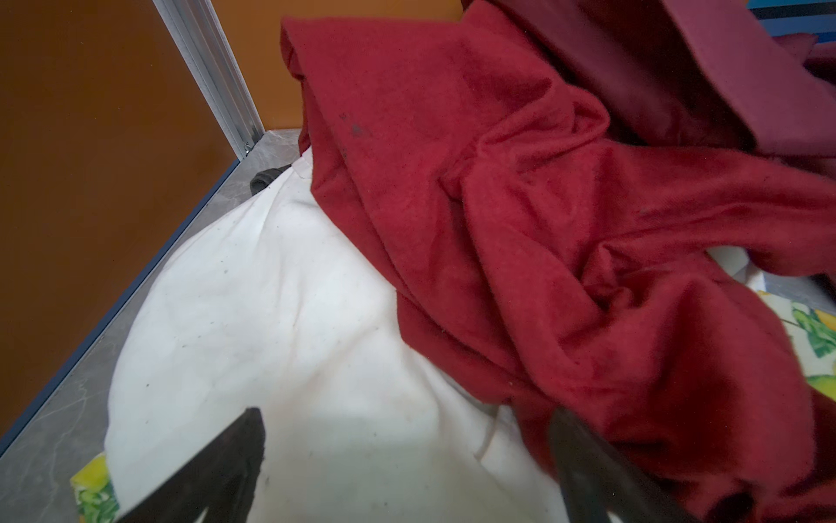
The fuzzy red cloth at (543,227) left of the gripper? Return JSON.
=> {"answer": false}
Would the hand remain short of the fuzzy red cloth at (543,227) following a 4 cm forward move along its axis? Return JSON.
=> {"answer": true}
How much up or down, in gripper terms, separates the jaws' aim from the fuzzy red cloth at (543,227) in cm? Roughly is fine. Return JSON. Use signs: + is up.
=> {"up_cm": 4}
